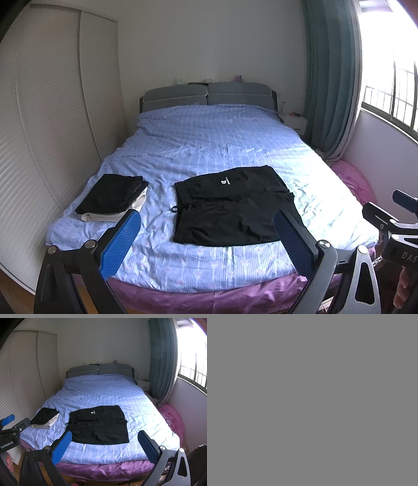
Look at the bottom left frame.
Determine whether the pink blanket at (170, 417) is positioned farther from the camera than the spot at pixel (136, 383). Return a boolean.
false

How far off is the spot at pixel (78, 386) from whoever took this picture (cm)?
In camera coordinates, the spot at pixel (78, 386) has a depth of 151.0 centimetres.

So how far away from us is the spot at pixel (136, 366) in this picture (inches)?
Seen from the camera, the spot at pixel (136, 366) lies at a depth of 78.5 inches.

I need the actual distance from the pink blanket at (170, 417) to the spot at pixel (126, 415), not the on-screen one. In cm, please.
The distance from the pink blanket at (170, 417) to the spot at pixel (126, 415) is 101.9 centimetres.

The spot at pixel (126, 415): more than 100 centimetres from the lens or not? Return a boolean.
false

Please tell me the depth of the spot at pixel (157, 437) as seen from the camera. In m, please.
The spot at pixel (157, 437) appears at a camera distance of 0.504 metres.

